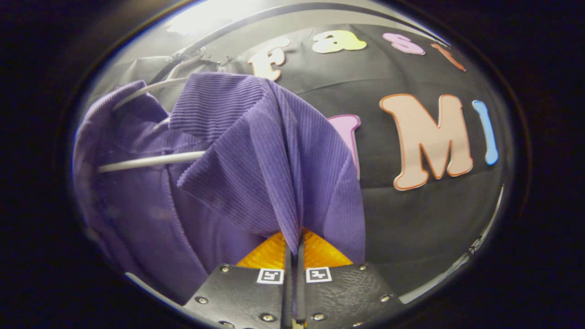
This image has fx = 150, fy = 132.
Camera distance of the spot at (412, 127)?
11.4 inches.
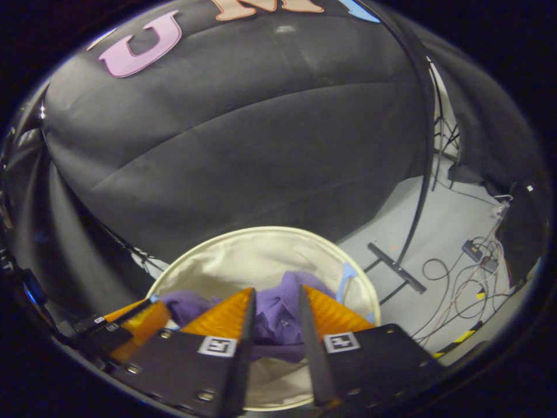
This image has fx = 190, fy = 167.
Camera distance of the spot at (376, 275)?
32.0 inches.
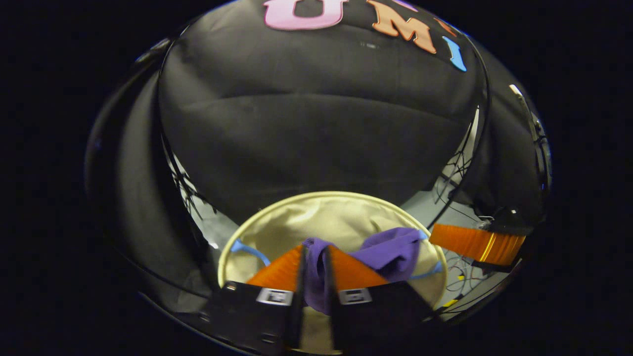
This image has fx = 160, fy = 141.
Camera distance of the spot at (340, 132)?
17.8 inches.
